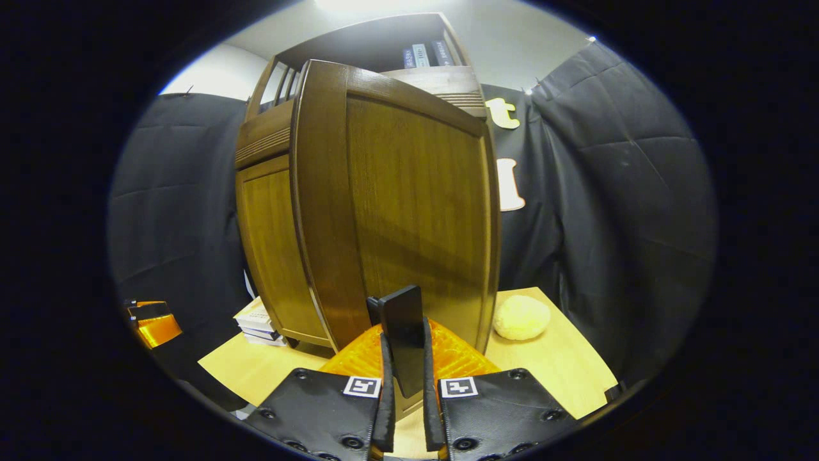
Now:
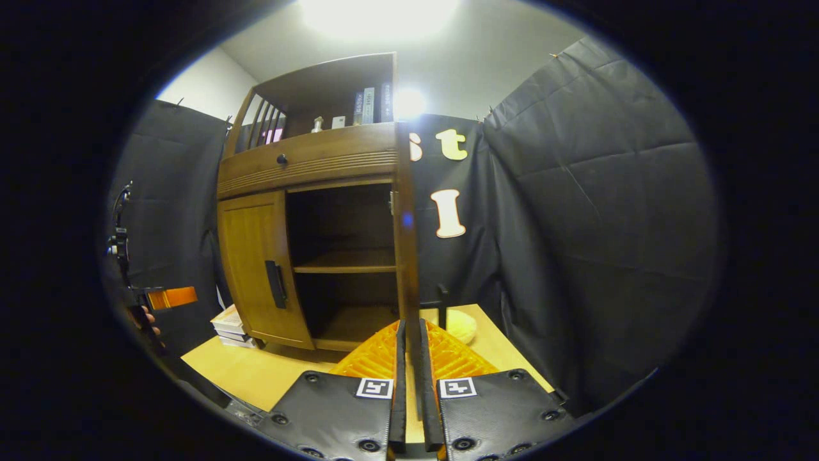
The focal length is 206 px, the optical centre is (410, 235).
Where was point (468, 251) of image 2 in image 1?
[525, 228]
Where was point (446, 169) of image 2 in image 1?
[500, 137]
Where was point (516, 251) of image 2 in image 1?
[580, 229]
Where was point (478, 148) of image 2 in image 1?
[530, 119]
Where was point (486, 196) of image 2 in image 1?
[544, 168]
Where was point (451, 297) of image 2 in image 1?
[505, 279]
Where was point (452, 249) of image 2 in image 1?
[511, 224]
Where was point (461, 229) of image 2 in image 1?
[520, 202]
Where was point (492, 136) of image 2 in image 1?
[544, 107]
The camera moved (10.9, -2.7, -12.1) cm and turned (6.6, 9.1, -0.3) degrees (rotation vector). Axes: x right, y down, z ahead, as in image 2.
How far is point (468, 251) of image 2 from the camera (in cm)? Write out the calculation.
In image 1: (525, 228)
Lens distortion: too large to triangulate
Estimated depth ≈ 111.8 cm
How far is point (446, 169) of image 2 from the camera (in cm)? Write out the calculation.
In image 1: (500, 137)
Lens distortion: too large to triangulate
Estimated depth ≈ 111.3 cm
